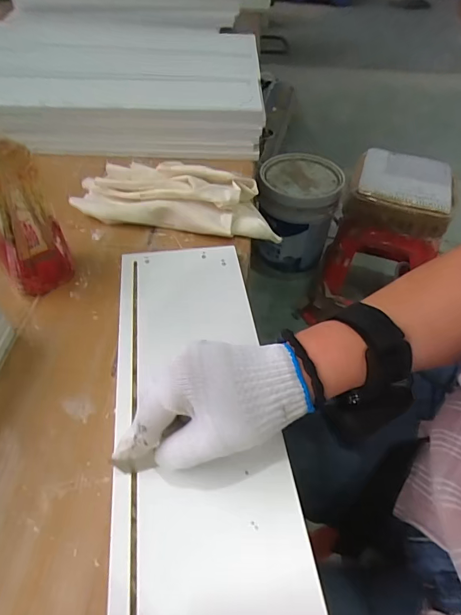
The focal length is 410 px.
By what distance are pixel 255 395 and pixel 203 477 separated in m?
0.086

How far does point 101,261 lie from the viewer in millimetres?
479

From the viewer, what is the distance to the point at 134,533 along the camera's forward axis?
0.278 m

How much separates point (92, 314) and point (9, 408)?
4.60 inches

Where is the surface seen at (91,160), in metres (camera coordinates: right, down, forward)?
(-0.211, -0.224, 0.625)

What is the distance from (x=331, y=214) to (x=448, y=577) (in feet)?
4.497

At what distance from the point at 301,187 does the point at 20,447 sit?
1398 millimetres

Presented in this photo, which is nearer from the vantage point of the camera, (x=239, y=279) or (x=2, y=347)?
(x=2, y=347)

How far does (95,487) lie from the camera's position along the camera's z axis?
0.994 ft

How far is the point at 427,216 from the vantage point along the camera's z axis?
1.146 m

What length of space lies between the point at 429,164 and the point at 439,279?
1168 millimetres

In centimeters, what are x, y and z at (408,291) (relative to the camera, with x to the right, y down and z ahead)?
(13.4, -1.2, 30.8)

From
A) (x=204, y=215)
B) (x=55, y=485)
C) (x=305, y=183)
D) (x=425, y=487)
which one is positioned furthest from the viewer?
(x=305, y=183)

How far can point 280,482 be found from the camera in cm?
29.6

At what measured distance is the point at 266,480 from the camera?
0.297 metres

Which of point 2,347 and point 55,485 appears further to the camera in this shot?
point 2,347

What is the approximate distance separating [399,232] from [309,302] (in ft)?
1.388

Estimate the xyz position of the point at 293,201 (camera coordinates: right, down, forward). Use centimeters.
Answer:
(22.2, -37.7, 144.9)

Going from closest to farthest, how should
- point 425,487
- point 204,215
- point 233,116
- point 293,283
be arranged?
point 425,487, point 204,215, point 233,116, point 293,283

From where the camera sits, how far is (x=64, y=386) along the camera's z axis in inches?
14.14

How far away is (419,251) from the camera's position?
1224 mm

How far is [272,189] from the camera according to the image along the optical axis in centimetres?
145.9
